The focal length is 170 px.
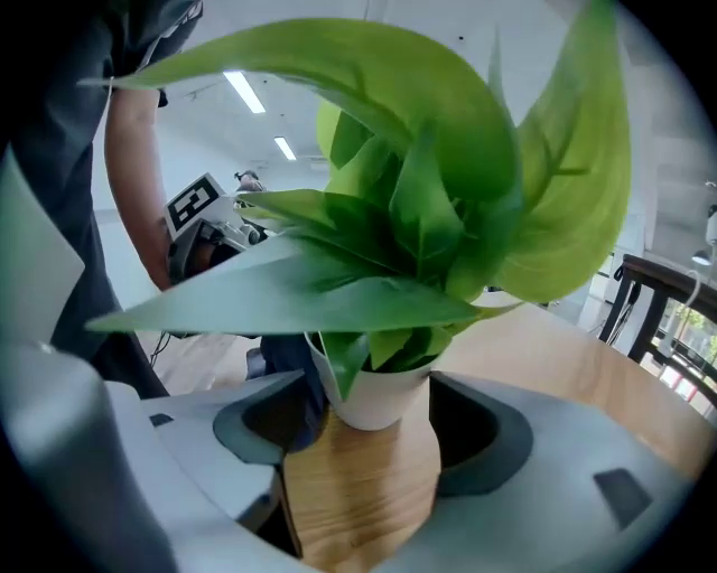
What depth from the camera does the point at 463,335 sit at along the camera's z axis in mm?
298

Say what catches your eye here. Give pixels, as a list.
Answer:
- small white pot (375,392)
